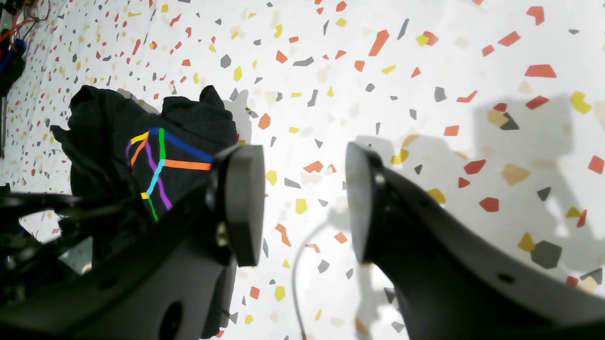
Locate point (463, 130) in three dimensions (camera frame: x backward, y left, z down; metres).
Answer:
(-0.184, -0.104, -0.025)

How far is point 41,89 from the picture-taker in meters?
0.471

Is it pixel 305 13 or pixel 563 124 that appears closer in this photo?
pixel 563 124

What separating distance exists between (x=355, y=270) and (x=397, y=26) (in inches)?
7.17

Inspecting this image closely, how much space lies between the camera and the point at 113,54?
14.85 inches

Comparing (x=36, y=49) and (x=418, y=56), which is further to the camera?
(x=36, y=49)

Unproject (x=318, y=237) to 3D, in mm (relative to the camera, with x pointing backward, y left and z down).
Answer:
(-217, -13, 51)

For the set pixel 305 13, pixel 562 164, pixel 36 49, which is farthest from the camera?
pixel 36 49

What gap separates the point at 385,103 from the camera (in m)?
0.209

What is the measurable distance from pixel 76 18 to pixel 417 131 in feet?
1.763

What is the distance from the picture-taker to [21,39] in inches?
21.45

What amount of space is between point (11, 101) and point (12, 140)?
0.084 m

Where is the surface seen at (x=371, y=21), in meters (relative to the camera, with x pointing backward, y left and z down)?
(-0.222, -0.054, -0.116)

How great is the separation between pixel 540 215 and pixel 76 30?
0.603 meters

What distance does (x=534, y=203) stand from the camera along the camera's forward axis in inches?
6.41

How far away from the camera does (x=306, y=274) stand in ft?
0.707

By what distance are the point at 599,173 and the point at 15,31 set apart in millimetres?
890

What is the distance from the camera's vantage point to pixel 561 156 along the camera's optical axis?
0.161 meters

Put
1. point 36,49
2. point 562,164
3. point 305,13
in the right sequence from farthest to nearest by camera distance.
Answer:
point 36,49, point 305,13, point 562,164

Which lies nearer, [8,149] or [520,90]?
[520,90]

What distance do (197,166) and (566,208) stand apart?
26.5cm

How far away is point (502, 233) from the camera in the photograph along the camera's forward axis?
167 mm

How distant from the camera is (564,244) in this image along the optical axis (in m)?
0.154
